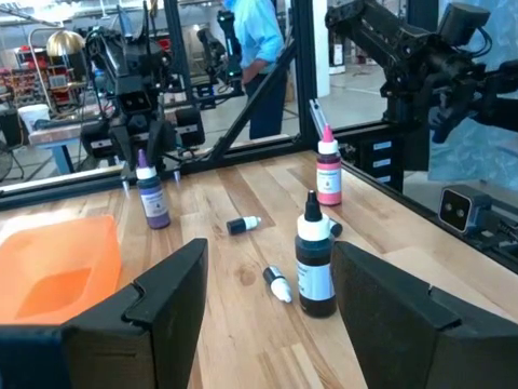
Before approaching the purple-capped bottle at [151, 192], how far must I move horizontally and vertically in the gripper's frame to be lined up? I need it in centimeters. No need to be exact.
15 centimeters left; 12 centimeters down.
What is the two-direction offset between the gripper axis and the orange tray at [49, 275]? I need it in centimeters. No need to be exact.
26 centimeters left; 19 centimeters down.
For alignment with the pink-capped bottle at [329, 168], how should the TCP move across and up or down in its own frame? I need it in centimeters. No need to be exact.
11 centimeters right; 8 centimeters down.
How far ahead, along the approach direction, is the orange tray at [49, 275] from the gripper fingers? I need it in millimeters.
290 millimeters.
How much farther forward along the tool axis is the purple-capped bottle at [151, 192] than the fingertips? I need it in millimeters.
397 millimeters.
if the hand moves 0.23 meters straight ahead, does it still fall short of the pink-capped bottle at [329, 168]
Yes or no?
Yes.
